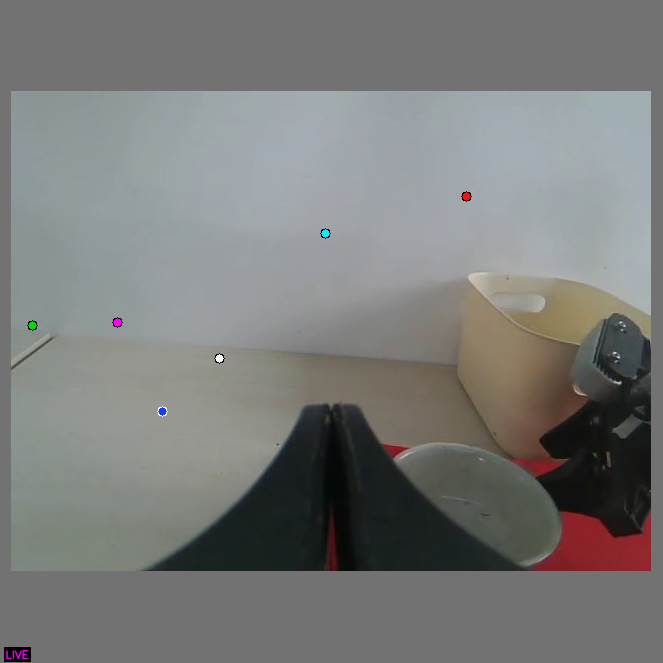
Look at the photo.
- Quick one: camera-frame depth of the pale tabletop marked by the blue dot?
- 54.7 centimeters
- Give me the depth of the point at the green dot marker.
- 70.5 centimeters
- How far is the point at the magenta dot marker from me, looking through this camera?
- 70.0 centimeters
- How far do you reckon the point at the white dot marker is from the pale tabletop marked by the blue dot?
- 14.6 centimeters
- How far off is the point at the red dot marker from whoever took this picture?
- 63.4 centimeters
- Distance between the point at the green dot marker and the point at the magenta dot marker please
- 12.1 centimeters
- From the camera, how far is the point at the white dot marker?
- 68.1 centimeters
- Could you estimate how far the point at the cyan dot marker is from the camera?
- 65.3 centimeters
